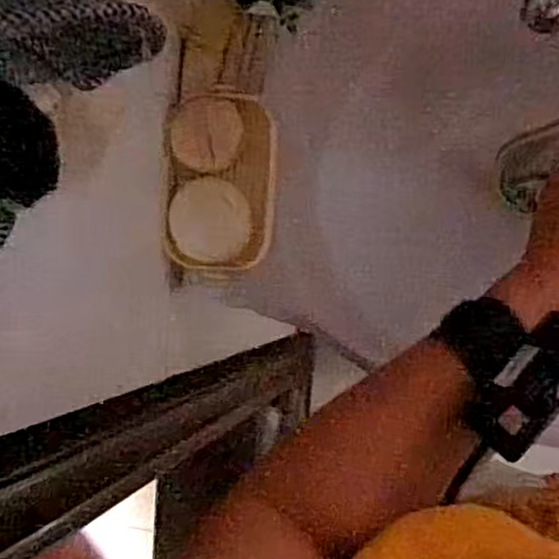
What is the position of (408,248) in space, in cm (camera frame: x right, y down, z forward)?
(10.4, -2.4, 57.0)

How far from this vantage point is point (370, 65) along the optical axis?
0.55 metres

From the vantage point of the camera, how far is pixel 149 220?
1.734 feet

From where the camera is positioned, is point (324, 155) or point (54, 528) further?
point (324, 155)

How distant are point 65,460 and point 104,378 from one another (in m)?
0.06

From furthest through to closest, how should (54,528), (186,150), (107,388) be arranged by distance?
(186,150)
(107,388)
(54,528)

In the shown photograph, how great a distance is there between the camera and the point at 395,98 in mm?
557

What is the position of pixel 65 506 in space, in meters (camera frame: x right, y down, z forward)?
(-0.139, 0.148, 0.455)

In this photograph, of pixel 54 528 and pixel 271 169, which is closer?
pixel 54 528

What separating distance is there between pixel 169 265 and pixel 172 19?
0.590ft

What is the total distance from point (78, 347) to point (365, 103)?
283mm

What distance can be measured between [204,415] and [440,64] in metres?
0.36

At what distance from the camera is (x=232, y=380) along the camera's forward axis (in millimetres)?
693

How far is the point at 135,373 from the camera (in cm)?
52.6

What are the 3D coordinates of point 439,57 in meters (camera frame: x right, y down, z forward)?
(0.122, -0.167, 0.551)

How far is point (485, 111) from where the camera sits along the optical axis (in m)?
0.56

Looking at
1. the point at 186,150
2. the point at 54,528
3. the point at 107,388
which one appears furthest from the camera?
the point at 186,150

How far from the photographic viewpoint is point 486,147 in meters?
0.56

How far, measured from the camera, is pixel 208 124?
0.55 m

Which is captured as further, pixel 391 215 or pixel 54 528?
pixel 391 215

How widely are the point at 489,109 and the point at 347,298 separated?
183 millimetres

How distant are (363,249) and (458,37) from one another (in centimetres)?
17.3

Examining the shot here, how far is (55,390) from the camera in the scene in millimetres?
421
